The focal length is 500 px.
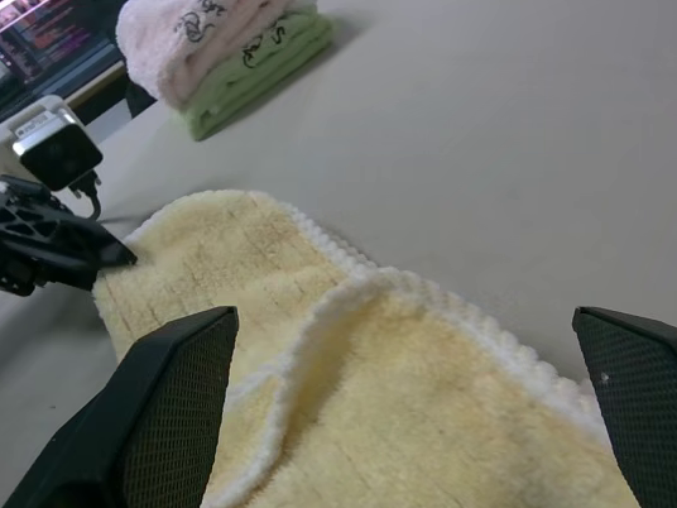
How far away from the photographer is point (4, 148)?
28.9 centimetres

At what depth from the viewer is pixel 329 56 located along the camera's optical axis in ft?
1.364

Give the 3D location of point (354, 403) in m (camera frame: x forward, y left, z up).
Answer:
(0.159, -0.005, -0.048)

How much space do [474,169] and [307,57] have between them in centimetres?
24.5

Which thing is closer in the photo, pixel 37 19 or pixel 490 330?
pixel 490 330

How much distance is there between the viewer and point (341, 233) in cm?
24.1

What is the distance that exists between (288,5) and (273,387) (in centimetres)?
33.7

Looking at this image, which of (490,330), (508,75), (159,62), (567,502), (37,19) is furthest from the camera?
(37,19)

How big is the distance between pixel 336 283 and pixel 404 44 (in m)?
0.236

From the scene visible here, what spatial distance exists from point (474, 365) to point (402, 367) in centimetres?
2.3

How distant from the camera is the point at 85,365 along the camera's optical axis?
26.3 centimetres

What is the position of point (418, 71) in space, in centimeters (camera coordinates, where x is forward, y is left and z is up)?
(32.7, -5.3, 11.9)

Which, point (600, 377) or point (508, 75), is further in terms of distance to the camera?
point (508, 75)

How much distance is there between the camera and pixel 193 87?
0.396 m

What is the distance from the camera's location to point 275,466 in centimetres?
15.5

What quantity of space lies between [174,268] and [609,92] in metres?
0.229

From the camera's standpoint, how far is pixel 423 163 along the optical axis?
0.821ft

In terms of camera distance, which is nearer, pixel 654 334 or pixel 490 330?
pixel 654 334

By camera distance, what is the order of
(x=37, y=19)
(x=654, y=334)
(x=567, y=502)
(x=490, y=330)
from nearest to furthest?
(x=654, y=334), (x=567, y=502), (x=490, y=330), (x=37, y=19)

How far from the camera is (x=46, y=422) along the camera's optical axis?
0.244m

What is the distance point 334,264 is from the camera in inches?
8.52

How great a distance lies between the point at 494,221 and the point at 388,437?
0.327 ft

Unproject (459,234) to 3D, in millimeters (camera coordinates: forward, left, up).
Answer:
(206, -50, 8)
